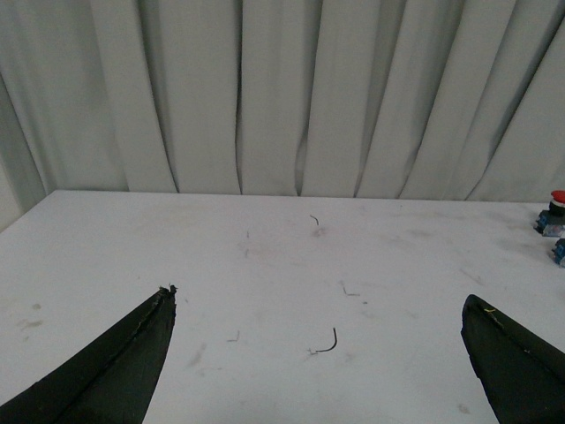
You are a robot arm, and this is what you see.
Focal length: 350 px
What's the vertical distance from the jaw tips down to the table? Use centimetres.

25.9

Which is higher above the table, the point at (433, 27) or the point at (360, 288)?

point at (433, 27)

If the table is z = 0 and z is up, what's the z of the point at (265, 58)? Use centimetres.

25.9

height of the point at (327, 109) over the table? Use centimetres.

18.5

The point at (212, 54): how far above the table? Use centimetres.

26.3

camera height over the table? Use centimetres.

32.9

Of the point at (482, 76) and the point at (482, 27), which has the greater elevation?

point at (482, 27)

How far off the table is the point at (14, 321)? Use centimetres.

0.0

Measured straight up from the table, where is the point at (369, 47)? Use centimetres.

28.1

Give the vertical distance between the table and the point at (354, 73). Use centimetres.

24.2

